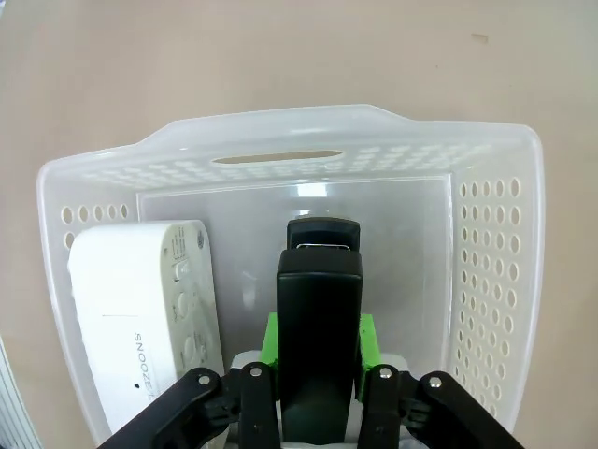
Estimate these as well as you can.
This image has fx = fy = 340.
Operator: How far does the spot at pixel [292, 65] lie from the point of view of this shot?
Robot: 18.9cm.
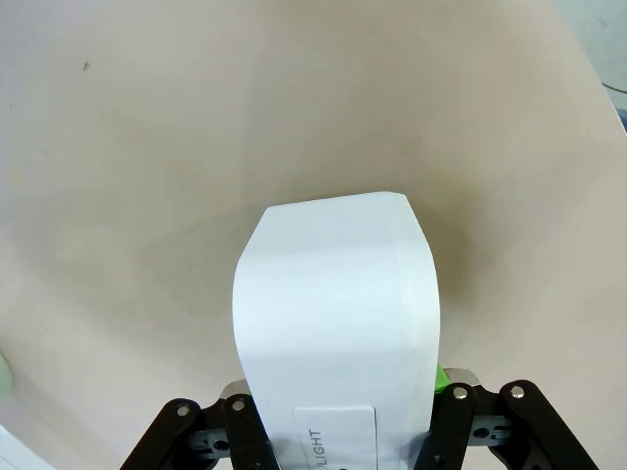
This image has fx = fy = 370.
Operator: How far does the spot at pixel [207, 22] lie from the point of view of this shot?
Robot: 12.0cm.
